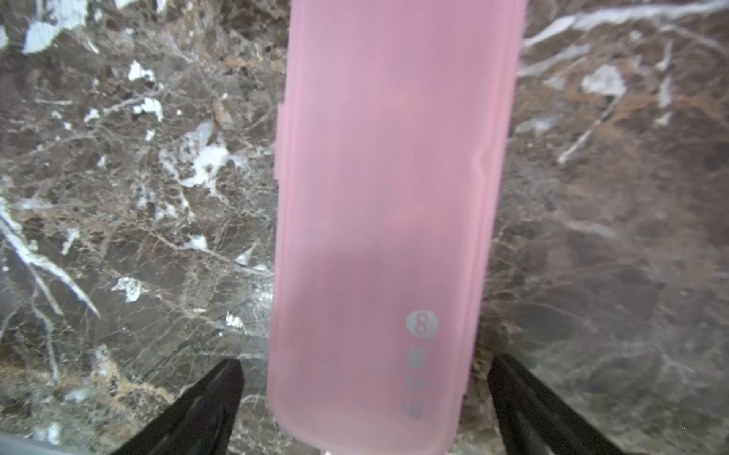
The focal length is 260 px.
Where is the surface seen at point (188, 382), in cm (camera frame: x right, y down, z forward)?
(-8.5, 7.0, 12.5)

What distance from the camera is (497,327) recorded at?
10.4 cm

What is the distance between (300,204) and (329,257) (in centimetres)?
2.4

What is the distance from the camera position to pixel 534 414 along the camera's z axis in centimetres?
6.9

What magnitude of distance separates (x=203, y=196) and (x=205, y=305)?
0.047 meters

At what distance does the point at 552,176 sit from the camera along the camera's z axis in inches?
3.79

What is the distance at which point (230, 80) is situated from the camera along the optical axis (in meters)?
0.108

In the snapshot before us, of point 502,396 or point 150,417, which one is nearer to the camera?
point 502,396

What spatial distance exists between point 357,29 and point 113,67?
111mm

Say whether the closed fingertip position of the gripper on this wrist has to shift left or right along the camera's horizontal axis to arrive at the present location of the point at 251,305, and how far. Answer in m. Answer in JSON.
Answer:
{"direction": "left", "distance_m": 0.051}

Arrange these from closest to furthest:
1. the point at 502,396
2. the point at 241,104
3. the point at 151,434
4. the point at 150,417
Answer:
the point at 151,434 < the point at 502,396 < the point at 241,104 < the point at 150,417

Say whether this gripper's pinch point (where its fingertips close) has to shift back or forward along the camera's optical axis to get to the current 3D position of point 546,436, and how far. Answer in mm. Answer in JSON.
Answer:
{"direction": "back", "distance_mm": 32}

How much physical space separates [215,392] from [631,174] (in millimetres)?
161

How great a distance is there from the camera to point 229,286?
0.117m

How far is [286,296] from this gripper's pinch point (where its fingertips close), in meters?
0.043

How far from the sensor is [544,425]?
0.213 feet

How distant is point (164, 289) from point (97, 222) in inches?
1.78

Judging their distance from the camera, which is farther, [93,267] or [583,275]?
[93,267]

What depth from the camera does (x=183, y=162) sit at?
11.4 cm

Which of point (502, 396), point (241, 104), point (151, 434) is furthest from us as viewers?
point (241, 104)

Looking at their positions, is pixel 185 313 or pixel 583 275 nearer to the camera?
pixel 583 275

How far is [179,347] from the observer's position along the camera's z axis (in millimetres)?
124

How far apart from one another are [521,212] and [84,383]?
0.740 ft

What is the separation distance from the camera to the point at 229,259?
11.6 centimetres

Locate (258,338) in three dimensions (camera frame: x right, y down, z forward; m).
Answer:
(-0.047, 0.048, 0.118)

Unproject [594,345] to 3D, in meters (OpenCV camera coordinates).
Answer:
(0.091, 0.043, 0.100)

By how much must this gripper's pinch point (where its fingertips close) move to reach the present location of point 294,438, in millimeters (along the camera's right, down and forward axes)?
(-32, 42, 25)
